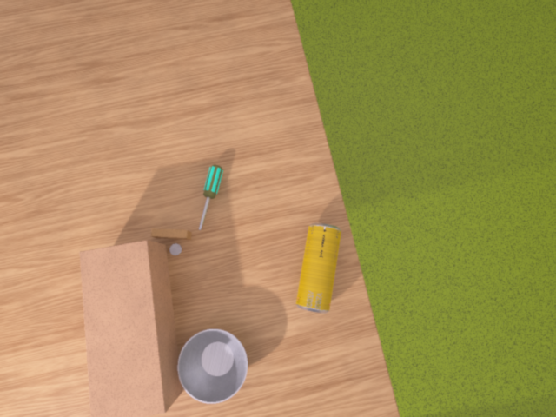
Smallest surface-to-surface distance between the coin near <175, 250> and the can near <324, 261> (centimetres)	20.3
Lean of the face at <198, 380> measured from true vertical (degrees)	36
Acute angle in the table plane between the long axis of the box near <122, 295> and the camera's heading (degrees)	10
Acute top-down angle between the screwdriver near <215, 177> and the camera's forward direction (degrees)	13
